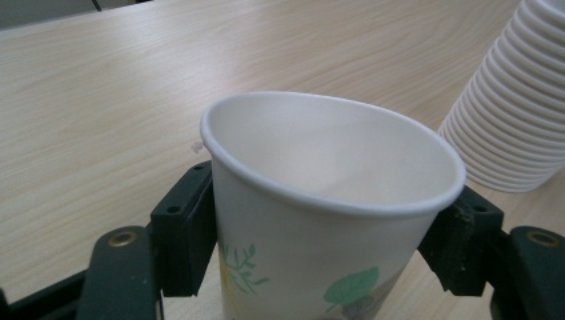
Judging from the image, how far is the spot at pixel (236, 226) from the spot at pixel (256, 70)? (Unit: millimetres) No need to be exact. 220
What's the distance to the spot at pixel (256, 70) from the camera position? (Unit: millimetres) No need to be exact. 262
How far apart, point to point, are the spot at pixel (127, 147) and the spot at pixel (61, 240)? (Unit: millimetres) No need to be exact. 68
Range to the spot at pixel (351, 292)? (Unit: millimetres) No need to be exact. 64
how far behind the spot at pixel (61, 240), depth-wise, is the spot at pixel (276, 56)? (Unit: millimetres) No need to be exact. 127
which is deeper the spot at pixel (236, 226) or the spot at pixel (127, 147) spot at pixel (127, 147)
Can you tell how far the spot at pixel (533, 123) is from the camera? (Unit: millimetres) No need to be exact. 152
